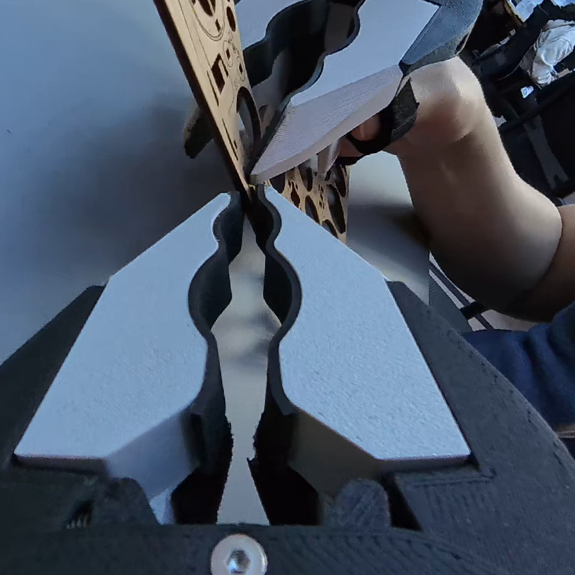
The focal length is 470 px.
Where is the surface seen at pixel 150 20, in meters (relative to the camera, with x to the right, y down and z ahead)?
(-0.074, -0.143, 0.230)

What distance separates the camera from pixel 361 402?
7.5cm

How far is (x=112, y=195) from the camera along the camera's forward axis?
17.0 cm

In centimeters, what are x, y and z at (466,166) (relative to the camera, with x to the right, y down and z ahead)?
(11.8, -8.4, 31.8)

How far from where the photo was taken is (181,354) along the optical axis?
8.1 cm

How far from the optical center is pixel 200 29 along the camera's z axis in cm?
11.1

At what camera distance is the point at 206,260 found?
101mm

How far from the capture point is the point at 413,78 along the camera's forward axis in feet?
0.739

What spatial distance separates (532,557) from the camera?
0.198 ft

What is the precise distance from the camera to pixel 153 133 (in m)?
0.199

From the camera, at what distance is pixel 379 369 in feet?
0.263
